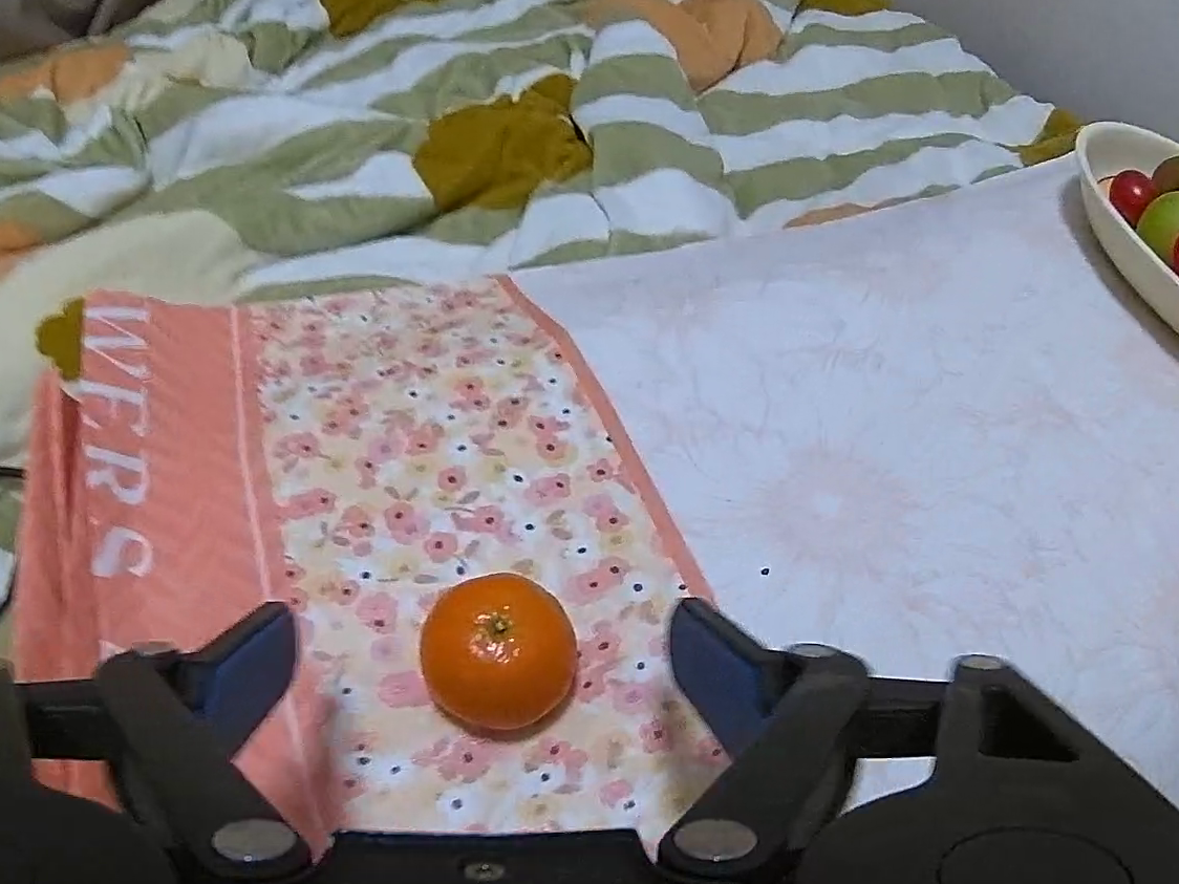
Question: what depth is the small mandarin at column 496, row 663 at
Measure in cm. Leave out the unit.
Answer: 17.1

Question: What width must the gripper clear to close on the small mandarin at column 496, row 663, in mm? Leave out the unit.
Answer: 37

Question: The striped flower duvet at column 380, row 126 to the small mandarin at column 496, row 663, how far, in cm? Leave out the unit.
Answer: 61.3

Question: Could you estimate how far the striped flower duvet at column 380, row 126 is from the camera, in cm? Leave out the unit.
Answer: 67.5

